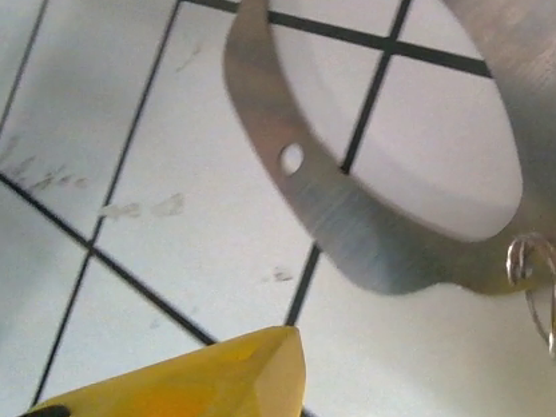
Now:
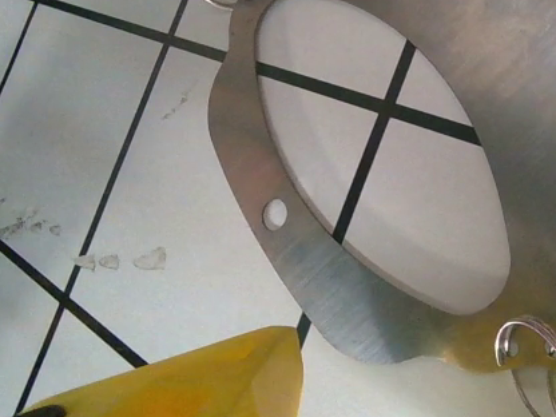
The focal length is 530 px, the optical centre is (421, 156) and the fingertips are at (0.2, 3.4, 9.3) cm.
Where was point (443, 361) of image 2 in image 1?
[457, 287]
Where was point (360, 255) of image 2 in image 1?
[370, 190]
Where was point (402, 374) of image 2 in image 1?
[417, 303]
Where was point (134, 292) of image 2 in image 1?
[155, 237]
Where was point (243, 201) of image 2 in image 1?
[260, 147]
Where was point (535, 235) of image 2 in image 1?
[546, 160]
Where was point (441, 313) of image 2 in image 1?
[454, 241]
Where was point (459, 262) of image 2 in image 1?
[468, 191]
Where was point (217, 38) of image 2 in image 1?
out of view
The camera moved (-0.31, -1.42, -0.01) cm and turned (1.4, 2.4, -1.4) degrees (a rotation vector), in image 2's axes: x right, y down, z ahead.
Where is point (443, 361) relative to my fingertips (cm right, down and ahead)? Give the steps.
In image 1: (457, 287)
Lens distortion: small
Corrected for the turn = (457, 287) rotated by (-1.4, -2.4, 1.4) degrees = (432, 301)
Shift in y = 301 - 361 = -60 px
Pixels from centre = 301 - 156 = 145 px
Depth = (focal length * move down - pixels from centre * move ahead) / shift = (530 * (-1.42) - 145 * (-0.01)) / (-60) = (-752.6 - (-1.45)) / (-60) = -751.15 / (-60) = 12.5 cm
Right of the camera = (x - centre x) * depth / focal length = (443 - 421) * 12.5 / 530 = 0.5 cm
Down from the camera = (y - centre y) * depth / focal length = (361 - 156) * 12.5 / 530 = 4.8 cm
From the fingertips = (right, down, depth) - fingertips = (0.5, 4.8, 12.5) - (0.2, 3.4, 9.3) = (0.3, 1.4, 3.2) cm
If I closed now, would that point be between the fingertips? no
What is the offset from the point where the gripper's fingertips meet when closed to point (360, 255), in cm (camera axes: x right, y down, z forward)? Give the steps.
In image 1: (370, 190)
Lens distortion: small
Corrected for the turn = (370, 190) rotated by (-1.4, -2.4, 1.4) degrees = (346, 202)
Shift in y = 202 - 255 = -53 px
Pixels from centre = 202 - 156 = 46 px
Depth = (focal length * move down - pixels from centre * move ahead) / shift = (530 * (-1.42) - 46 * (-0.01)) / (-53) = (-752.6 - (-0.46)) / (-53) = -752.14 / (-53) = 14.2 cm
Right of the camera = (x - centre x) * depth / focal length = (360 - 421) * 14.2 / 530 = -1.6 cm
Down from the camera = (y - centre y) * depth / focal length = (255 - 156) * 14.2 / 530 = 2.7 cm
From the fingertips = (right, down, depth) - fingertips = (-1.6, 2.7, 14.2) - (0.2, 3.4, 9.3) = (-1.8, -0.7, 4.9) cm
If I closed now, would that point be between the fingertips? no
